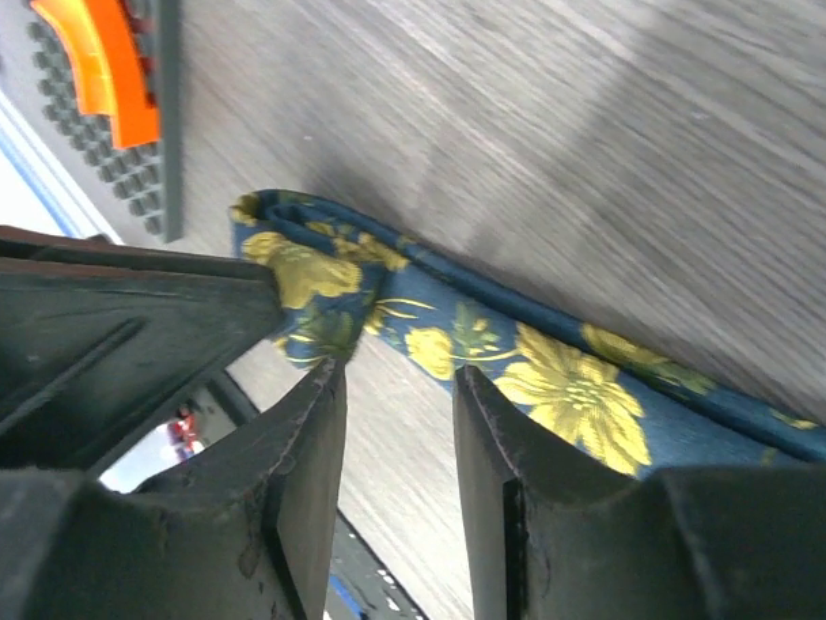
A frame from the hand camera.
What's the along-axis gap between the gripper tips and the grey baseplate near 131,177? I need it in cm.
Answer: approx. 15.1 centimetres
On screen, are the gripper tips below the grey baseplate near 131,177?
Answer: yes
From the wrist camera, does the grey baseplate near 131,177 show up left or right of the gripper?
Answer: left
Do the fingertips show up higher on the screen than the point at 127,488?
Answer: yes
